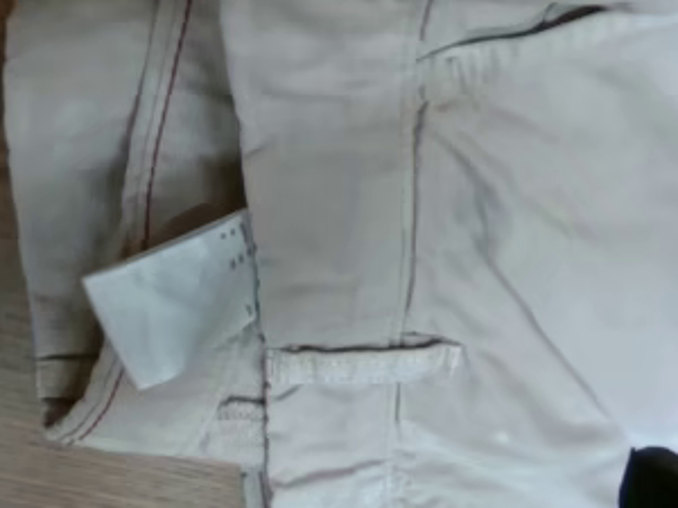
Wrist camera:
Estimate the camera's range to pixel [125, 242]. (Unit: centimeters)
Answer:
about 19.5 cm
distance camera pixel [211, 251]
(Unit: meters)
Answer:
about 0.191 m
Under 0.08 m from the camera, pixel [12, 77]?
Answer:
no
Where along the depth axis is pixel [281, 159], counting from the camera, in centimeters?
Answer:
about 19.2 cm
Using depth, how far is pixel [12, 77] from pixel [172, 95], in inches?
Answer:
about 1.6 in
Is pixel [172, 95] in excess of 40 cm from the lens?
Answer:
no
